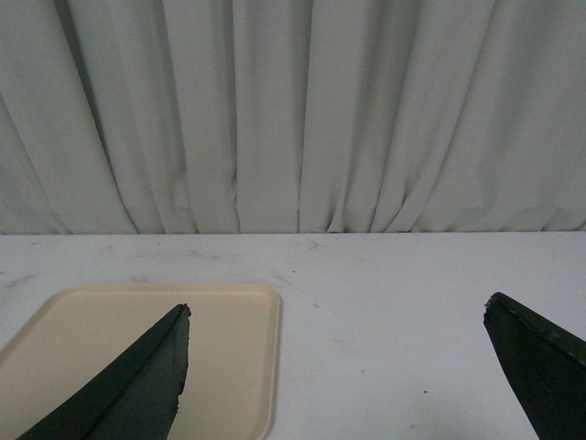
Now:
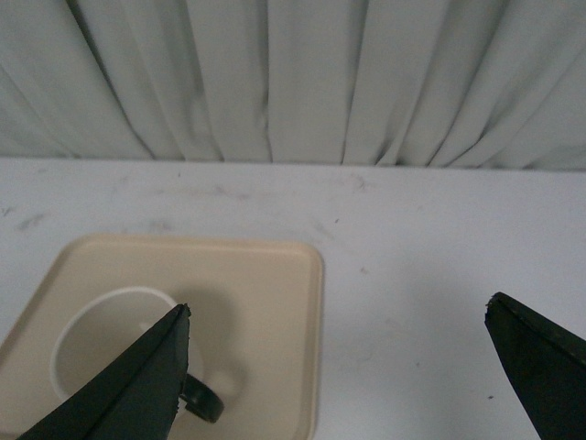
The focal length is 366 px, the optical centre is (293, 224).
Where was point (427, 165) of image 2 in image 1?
[367, 232]
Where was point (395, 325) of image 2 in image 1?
[342, 343]
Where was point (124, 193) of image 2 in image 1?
[109, 258]
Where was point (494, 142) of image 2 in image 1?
[414, 207]
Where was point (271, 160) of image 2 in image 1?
[239, 231]
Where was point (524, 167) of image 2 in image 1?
[443, 230]
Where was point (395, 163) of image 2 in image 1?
[342, 231]
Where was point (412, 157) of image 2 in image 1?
[354, 224]
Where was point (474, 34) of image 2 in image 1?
[381, 126]
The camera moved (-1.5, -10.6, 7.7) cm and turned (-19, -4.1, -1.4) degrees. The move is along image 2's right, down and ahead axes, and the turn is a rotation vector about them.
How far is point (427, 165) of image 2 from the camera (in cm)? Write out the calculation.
Same point in image 1: (367, 232)
Lens distortion: small
Corrected for the turn = (367, 232) rotated by (19, 4.1, 1.4) degrees = (401, 108)
Parallax in y = 108 - 165 = -57 px
Pixels from centre = 108 - 224 = -116 px
Depth = (focal length * move down - pixels from centre * move ahead) / parallax = (366 * (-10.6) - (-116) * 7.7) / (-57) = (-3879.6 - (-893.2)) / (-57) = -2986.4 / (-57) = 52.4 cm
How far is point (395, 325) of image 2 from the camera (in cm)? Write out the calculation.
Same point in image 1: (342, 343)
Lens distortion: small
Corrected for the turn = (342, 343) rotated by (19, 4.1, 1.4) degrees = (365, 220)
Parallax in y = 220 - 325 = -105 px
Pixels from centre = 220 - 224 = -4 px
Depth = (focal length * move down - pixels from centre * move ahead) / parallax = (366 * (-10.6) - (-4) * 7.7) / (-105) = (-3879.6 - (-30.8)) / (-105) = -3848.8 / (-105) = 36.7 cm
